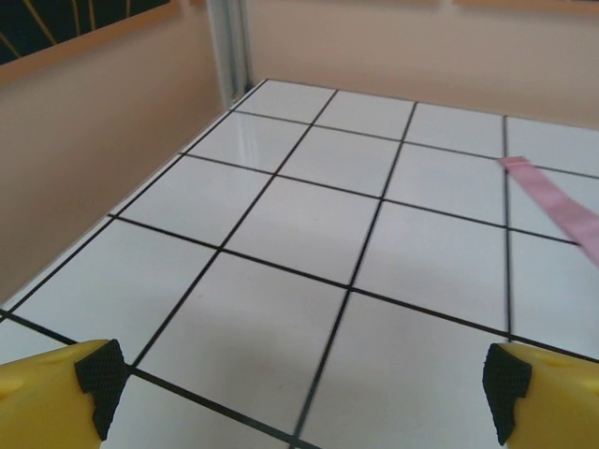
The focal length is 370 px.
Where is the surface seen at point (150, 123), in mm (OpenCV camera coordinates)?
(-153, -108, 383)

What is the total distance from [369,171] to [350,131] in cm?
7.7

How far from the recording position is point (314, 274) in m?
0.258

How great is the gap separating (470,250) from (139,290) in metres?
0.237

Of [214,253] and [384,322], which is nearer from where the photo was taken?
[384,322]

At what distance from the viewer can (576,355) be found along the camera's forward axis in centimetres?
21.1

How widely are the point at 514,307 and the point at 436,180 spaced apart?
5.41 inches

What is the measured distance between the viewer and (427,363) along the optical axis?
20.9 cm

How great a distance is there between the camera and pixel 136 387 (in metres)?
0.202

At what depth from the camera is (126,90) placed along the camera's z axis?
349 millimetres

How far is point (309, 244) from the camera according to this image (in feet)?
0.914

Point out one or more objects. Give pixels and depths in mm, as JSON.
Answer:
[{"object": "pink strap", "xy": [557, 207], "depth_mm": 305}, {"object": "side wall", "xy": [85, 140], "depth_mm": 315}]

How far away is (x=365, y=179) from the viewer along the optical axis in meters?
0.337

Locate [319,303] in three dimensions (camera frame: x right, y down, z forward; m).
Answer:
(0.014, 0.050, 0.240)

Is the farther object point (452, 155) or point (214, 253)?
point (452, 155)

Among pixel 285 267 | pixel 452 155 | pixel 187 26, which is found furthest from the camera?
pixel 187 26

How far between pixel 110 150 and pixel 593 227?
1.359 ft

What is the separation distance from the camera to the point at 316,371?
0.207 m
